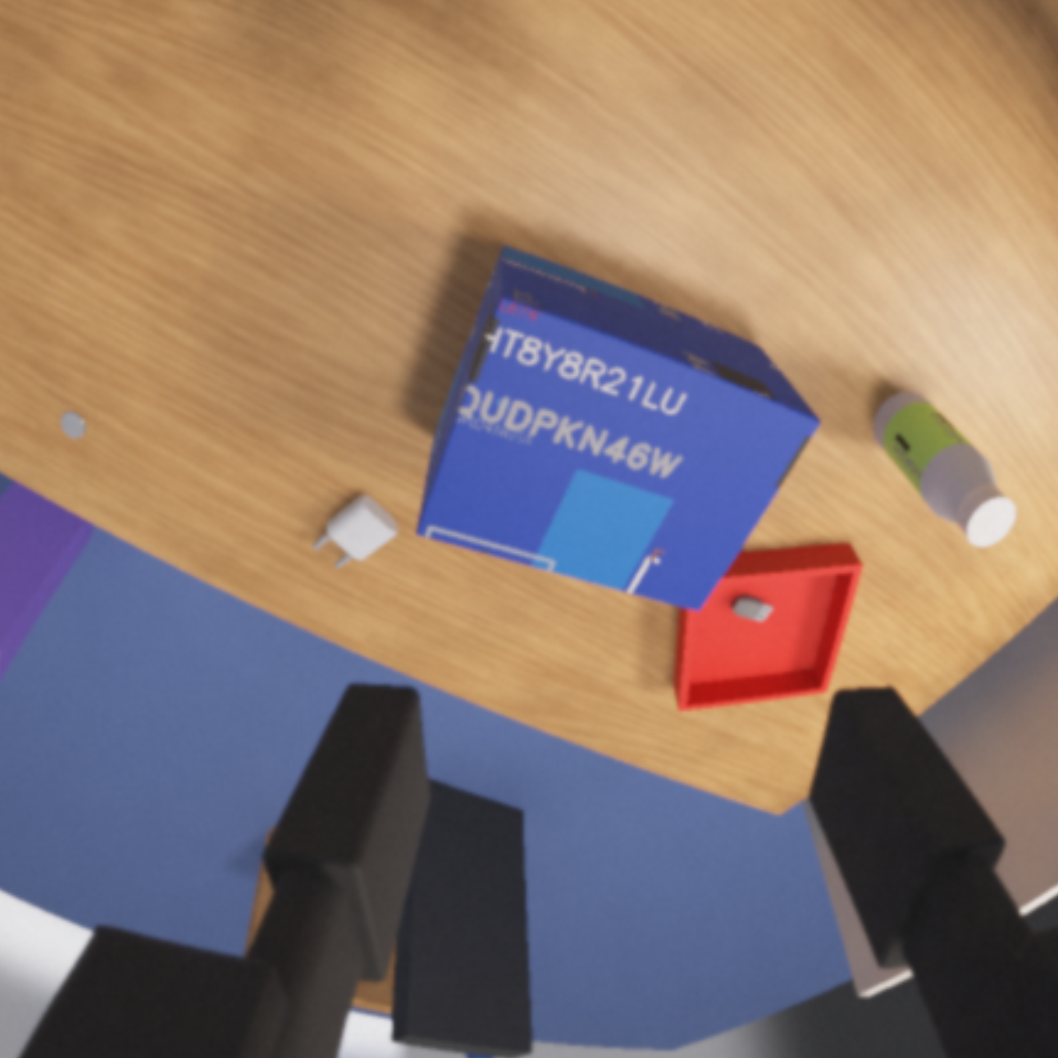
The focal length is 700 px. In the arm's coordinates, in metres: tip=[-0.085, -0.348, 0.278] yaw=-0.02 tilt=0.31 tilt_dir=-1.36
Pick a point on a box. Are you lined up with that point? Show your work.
Box: pixel (608, 436)
Spot straight below the gripper: (544, 252)
Error right in the image ≈ 0.023 m
Error up in the image ≈ -0.057 m
Image right, in the arm's axes = (cos(yaw), sin(yaw)) = (cos(-0.02), sin(-0.02)) = (1.000, -0.020)
Image up, in the arm's axes = (-sin(yaw), cos(yaw)) = (0.020, 1.000)
Move = error right × image right + error up × image up = 0.023 × (1.000, -0.020) + (-0.057) × (0.020, 1.000) = (0.022, -0.057) m
Goal = tip + move = (-0.085, -0.348) + (0.022, -0.057) = (-0.063, -0.405) m
Distance to move = √(0.022² + (-0.057)²) = 0.061 m
Lined up (within 0.02 m)? 0.061 ≥ 0.02, so no
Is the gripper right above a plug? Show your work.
Plug: pixel (360, 530)
Spot straight below the gripper: (544, 252)
Error right in the image ≈ -0.109 m
Error up in the image ≈ -0.155 m
Image right, in the arm's axes = (cos(yaw), sin(yaw)) = (cos(-0.02), sin(-0.02)) = (1.000, -0.020)
Image up, in the arm's axes = (-sin(yaw), cos(yaw)) = (0.020, 1.000)
Move = error right × image right + error up × image up = -0.109 × (1.000, -0.020) + (-0.155) × (0.020, 1.000) = (-0.112, -0.153) m
Goal = tip + move = (-0.085, -0.348) + (-0.112, -0.153) = (-0.197, -0.501) m
Distance to move = √((-0.112)² + (-0.153)²) = 0.190 m
Lined up (within 0.02 m)? 0.190 ≥ 0.02, so no
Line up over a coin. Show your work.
Coin: pixel (72, 424)
Spot straight below the gripper: (544, 252)
Error right in the image ≈ -0.292 m
Error up in the image ≈ -0.078 m
Image right, in the arm's axes = (cos(yaw), sin(yaw)) = (cos(-0.02), sin(-0.02)) = (1.000, -0.020)
Image up, in the arm's axes = (-sin(yaw), cos(yaw)) = (0.020, 1.000)
Move = error right × image right + error up × image up = -0.292 × (1.000, -0.020) + (-0.078) × (0.020, 1.000) = (-0.294, -0.072) m
Goal = tip + move = (-0.085, -0.348) + (-0.294, -0.072) = (-0.379, -0.420) m
Distance to move = √((-0.294)² + (-0.072)²) = 0.303 m
Lined up to begin with (within 0.02 m)? 0.303 ≥ 0.02, so no
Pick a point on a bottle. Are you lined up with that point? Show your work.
Bottle: pixel (943, 468)
Spot straight below the gripper: (544, 252)
Error right in the image ≈ 0.205 m
Error up in the image ≈ -0.081 m
Image right, in the arm's axes = (cos(yaw), sin(yaw)) = (cos(-0.02), sin(-0.02)) = (1.000, -0.020)
Image up, in the arm's axes = (-sin(yaw), cos(yaw)) = (0.020, 1.000)
Move = error right × image right + error up × image up = 0.205 × (1.000, -0.020) + (-0.081) × (0.020, 1.000) = (0.203, -0.085) m
Goal = tip + move = (-0.085, -0.348) + (0.203, -0.085) = (0.118, -0.433) m
Distance to move = √(0.203² + (-0.085)²) = 0.220 m
Lined up (within 0.02 m)? 0.220 ≥ 0.02, so no
